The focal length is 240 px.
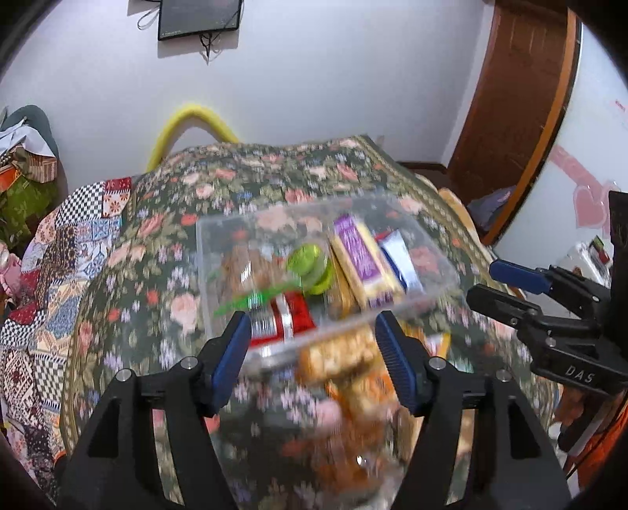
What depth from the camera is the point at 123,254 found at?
27.9 centimetres

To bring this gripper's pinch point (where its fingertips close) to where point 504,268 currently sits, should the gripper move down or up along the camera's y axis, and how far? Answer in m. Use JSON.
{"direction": "up", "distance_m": 0.022}

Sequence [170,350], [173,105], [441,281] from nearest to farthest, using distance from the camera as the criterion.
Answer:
[170,350] < [441,281] < [173,105]

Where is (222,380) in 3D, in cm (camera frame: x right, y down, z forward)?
(-3.2, 4.4, 7.1)

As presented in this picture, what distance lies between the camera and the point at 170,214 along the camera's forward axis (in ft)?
1.08

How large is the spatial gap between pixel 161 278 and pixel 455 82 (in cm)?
224.7

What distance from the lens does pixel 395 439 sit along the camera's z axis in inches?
6.60

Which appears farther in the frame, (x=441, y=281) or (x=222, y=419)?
(x=441, y=281)

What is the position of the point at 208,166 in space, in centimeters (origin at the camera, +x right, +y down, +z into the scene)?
(-21.7, -17.7, 43.6)

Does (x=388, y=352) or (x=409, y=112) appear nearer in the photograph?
(x=388, y=352)

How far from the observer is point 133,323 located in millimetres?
216

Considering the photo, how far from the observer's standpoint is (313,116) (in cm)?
129.7

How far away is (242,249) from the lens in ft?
0.71

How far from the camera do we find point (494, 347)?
0.779 ft

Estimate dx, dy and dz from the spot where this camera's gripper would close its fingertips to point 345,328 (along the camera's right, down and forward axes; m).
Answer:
(0.024, 0.024, 0.053)

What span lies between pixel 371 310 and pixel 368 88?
1544mm

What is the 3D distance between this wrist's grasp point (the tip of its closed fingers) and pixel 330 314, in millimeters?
117

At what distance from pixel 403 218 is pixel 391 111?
155.7 centimetres

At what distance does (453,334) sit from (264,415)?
0.23 m

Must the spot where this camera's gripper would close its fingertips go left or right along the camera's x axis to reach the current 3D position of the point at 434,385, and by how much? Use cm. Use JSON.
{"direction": "right", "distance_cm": 4.0}

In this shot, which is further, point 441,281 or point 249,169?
point 249,169

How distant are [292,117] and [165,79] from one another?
775 mm

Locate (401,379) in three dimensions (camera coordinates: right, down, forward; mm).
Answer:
(31, 46, 75)

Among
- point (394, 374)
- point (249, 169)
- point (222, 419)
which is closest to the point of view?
point (394, 374)

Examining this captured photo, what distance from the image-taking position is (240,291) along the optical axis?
19.6 centimetres

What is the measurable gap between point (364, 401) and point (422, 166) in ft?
7.28

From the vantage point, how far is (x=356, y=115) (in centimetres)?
138.6
